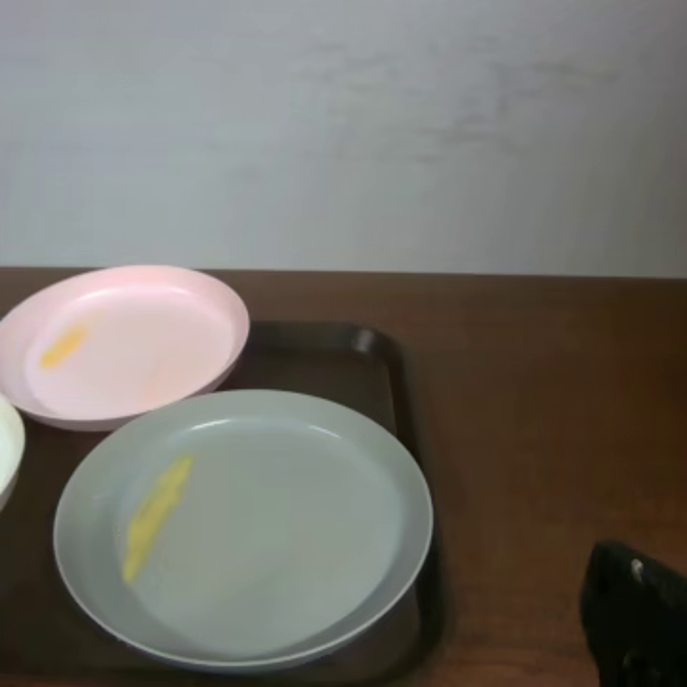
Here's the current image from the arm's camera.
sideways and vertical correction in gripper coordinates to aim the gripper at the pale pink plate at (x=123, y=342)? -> left by 12.6cm, down by 12.7cm
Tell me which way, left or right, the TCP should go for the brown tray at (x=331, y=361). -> right
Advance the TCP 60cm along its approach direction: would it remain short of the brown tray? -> no
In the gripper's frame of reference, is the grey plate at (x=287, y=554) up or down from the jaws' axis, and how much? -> down by 15.4cm
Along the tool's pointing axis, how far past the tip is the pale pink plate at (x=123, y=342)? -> 35.9cm
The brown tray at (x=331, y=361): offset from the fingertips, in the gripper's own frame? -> right by 3.3cm, down by 13.8cm, forward by 35.0cm
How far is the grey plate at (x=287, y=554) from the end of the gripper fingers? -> 22.6cm
